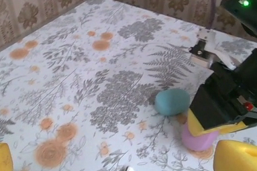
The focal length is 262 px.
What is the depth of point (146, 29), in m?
0.65
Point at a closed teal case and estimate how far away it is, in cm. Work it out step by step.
Location: (171, 100)
Endpoints: (172, 88), (172, 115)
Size in pixels = 115 - 88 = 27 px
Physical size ~ 4.6 cm
Distance from the camera = focal length * physical size / size in pixels = 262 * 4.6 / 27 = 44.6 cm
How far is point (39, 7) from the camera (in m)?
0.69
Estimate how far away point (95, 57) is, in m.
0.56
